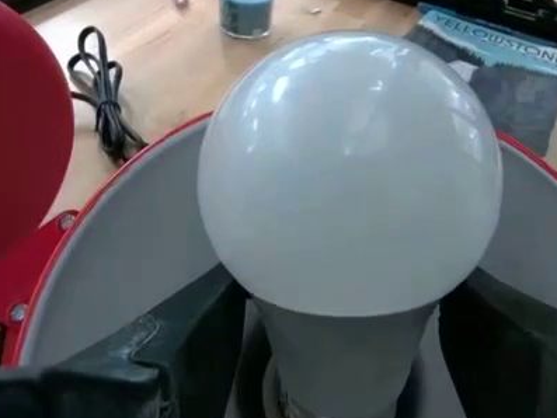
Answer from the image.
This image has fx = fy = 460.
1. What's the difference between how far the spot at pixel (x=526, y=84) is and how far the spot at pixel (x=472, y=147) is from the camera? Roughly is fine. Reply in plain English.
From the camera, the spot at pixel (x=526, y=84) is more distant than the spot at pixel (x=472, y=147) by 254 millimeters.
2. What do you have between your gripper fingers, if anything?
A white light bulb
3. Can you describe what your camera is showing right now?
A white bulb sits between two dark gripper fingers in front of a red-rimmed, pale-lined round shade, with a bundled black cable and other items on a light wooden surface behind it.
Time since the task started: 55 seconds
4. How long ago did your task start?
The task started 55 seconds ago.
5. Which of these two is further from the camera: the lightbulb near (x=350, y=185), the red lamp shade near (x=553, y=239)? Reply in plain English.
Comparing the lightbulb near (x=350, y=185) with the red lamp shade near (x=553, y=239), the object at greater depth is the red lamp shade.
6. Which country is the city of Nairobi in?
Kenya
